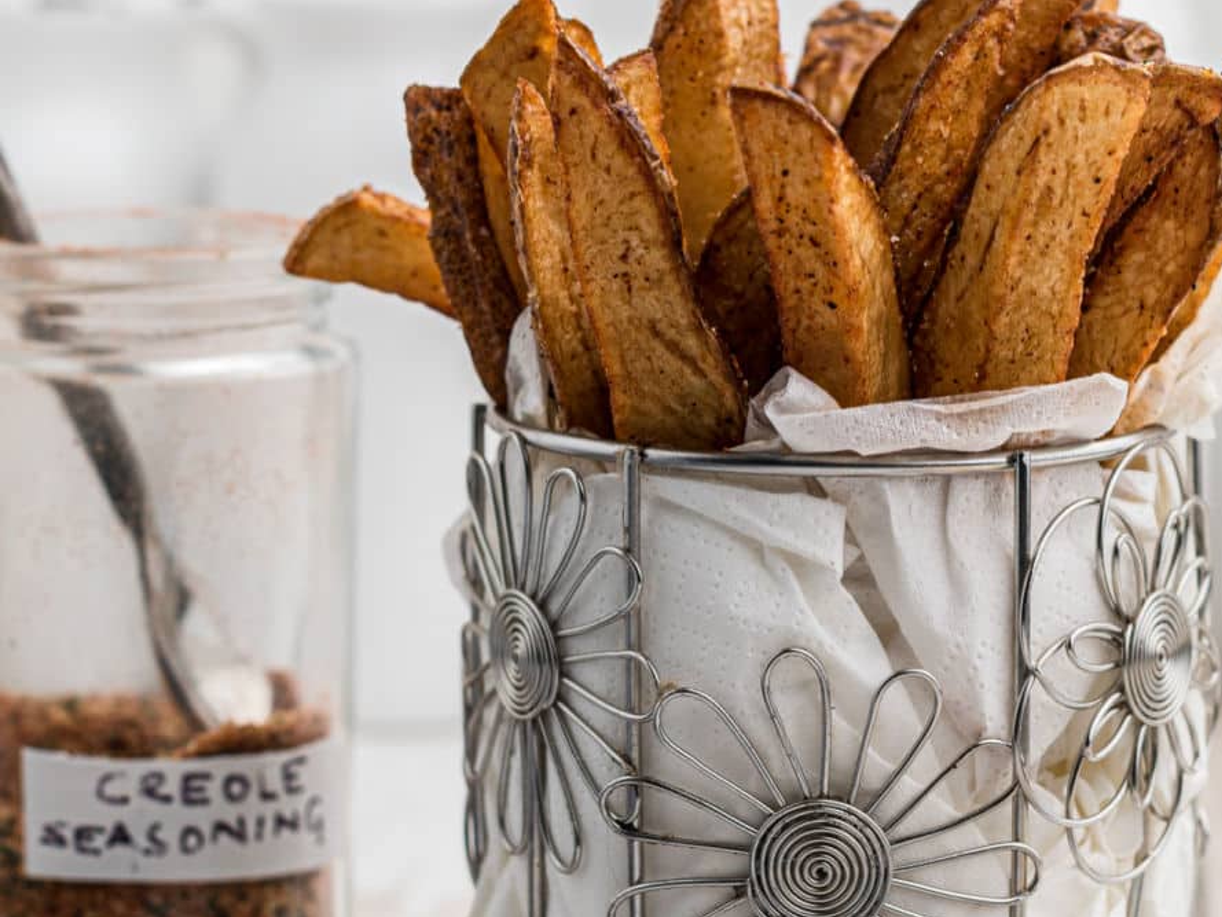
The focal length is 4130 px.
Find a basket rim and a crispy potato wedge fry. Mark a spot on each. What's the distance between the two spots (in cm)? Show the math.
Basket rim: at (822, 462), depth ≈ 58.2 cm
Crispy potato wedge fry: at (639, 277), depth ≈ 57.4 cm
Gap across the image ≈ 3.6 cm
Depth gap = 58.2 - 57.4 = 0.8 cm
Distance = sqrt(gap across the image^2 + depth gap^2) = sqrt(3.6^2 + 0.8^2) = 3.7 cm
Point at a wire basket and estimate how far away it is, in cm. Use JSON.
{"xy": [829, 877], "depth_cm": 58.6}
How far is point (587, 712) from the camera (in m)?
0.601
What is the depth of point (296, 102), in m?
0.968
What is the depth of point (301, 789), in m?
0.671
